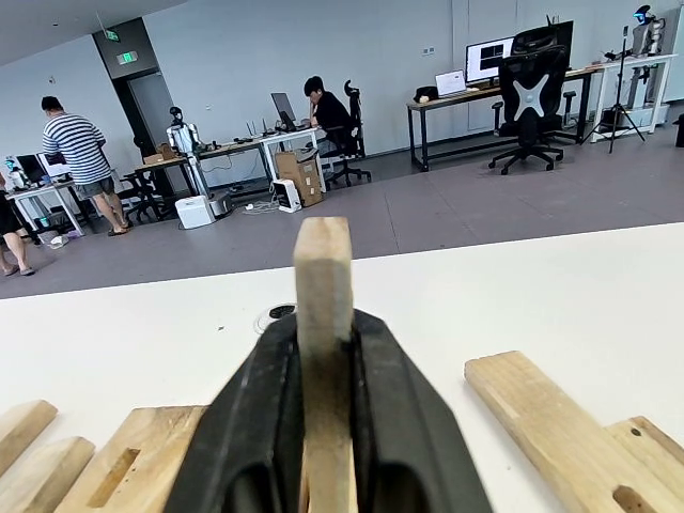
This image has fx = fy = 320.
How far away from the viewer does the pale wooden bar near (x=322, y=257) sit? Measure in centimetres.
Close to 7.0 centimetres.
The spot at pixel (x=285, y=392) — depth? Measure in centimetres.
6.3 centimetres from the camera.
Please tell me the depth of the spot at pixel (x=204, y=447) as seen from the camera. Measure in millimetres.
56 millimetres or so.
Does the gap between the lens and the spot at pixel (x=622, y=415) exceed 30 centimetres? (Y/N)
N
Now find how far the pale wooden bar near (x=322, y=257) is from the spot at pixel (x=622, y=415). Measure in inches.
Estimated: 8.4 inches.
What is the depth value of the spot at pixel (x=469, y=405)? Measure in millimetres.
I'd estimate 210 millimetres.
